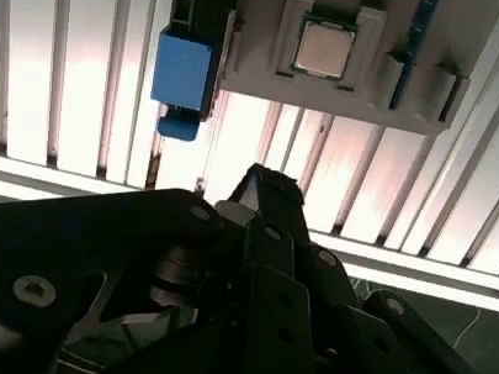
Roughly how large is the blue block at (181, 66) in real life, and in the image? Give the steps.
Physical span: about 2.6 cm
Edges: (176, 105), (186, 39)
Span in pixels = sqrt((186 - 176)^2 + (105 - 39)^2) = 67 px
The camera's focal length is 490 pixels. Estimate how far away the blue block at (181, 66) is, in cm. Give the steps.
Depth = focal length * physical span / span in pixels = 490 * 2.6 / 67 = 19.0 cm
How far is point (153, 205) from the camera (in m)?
0.108
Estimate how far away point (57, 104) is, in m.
0.370
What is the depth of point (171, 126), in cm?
19.9
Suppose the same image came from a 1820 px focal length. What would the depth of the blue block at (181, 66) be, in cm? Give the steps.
Depth = focal length * physical span / span in pixels = 1820 * 2.6 / 67 = 70.6 cm
